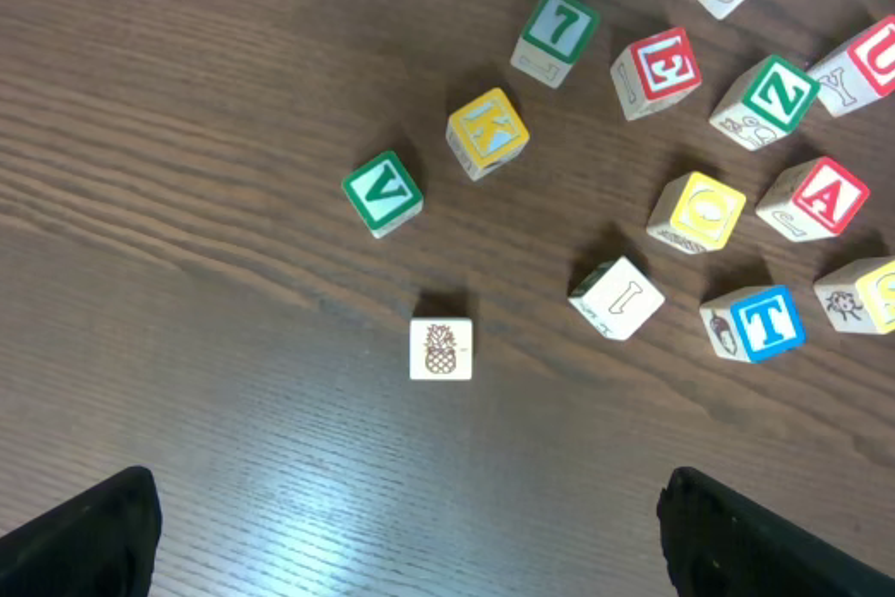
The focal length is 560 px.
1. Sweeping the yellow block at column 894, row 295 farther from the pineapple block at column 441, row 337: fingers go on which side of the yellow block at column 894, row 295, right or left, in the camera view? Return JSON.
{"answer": "left"}
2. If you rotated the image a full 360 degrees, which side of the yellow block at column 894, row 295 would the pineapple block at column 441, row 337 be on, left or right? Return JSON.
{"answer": "left"}
